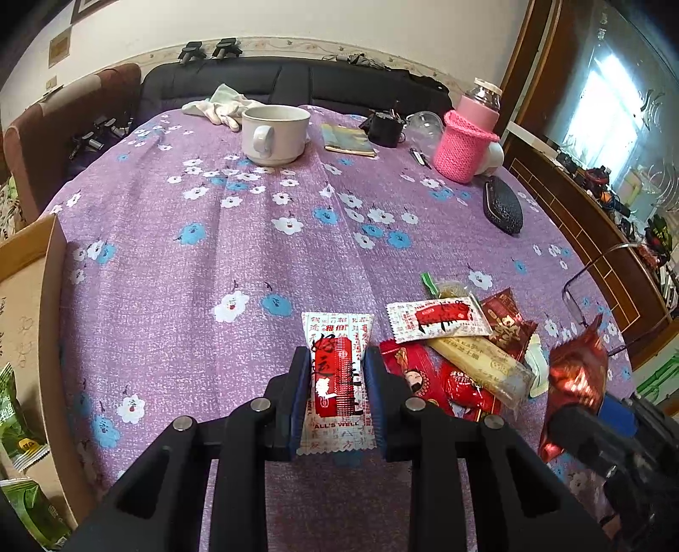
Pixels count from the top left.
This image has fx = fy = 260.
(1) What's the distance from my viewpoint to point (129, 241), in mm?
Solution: 172 mm
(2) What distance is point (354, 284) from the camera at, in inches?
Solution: 7.7 in
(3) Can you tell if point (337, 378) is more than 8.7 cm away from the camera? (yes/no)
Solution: yes
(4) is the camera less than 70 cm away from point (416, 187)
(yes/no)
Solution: yes
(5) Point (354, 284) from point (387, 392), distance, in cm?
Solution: 11.7 cm
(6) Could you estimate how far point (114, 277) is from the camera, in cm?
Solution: 14.8 cm
